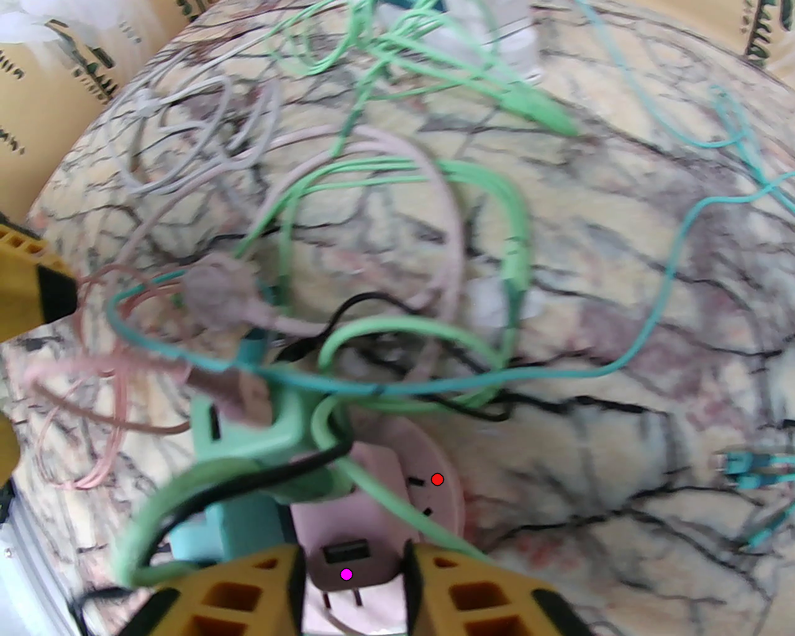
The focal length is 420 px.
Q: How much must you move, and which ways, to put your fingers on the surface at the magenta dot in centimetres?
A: Left: 0.5 centimetres, down: 1.3 centimetres, back: 0.6 centimetres.
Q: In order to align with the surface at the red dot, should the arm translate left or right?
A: Right.
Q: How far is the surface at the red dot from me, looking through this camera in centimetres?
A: 15.2 centimetres.
